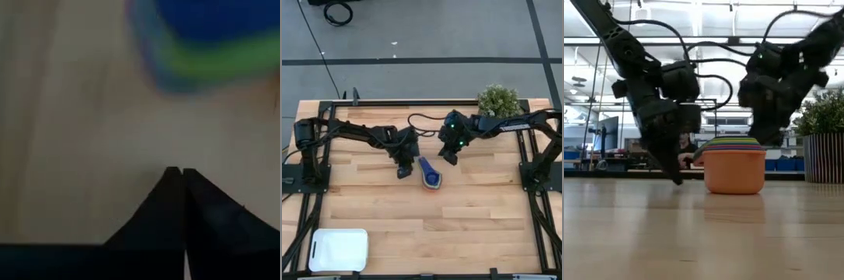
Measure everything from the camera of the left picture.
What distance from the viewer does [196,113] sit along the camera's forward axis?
115 mm

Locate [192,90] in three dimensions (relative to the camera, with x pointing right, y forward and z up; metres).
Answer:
(0.019, 0.113, 0.018)

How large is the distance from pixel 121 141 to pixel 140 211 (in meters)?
0.04

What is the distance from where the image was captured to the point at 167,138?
0.11m

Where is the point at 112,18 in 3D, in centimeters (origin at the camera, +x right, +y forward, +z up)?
(-0.9, 10.6, 4.1)

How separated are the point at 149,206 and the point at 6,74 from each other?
0.06m

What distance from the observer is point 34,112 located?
9.9 cm

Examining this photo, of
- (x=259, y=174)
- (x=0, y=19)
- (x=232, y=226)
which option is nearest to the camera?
(x=232, y=226)

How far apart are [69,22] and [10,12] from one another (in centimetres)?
1.7

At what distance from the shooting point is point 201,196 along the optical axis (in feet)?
0.27

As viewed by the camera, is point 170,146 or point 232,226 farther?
point 170,146

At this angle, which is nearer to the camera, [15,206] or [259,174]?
[15,206]

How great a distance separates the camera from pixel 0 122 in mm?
96

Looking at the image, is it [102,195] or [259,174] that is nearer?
[102,195]

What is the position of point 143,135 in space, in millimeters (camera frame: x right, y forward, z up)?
(1, 108, 2)

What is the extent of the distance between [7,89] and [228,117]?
7.8 centimetres

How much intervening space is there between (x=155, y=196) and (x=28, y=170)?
0.04 m

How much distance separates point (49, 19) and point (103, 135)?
4.0 cm

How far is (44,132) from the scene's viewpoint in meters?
0.10

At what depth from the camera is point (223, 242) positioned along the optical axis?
0.203 feet

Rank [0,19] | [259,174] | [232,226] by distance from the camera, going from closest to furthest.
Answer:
[232,226] < [0,19] < [259,174]

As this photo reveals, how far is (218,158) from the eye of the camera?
4.76 inches

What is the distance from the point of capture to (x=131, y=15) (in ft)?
0.35
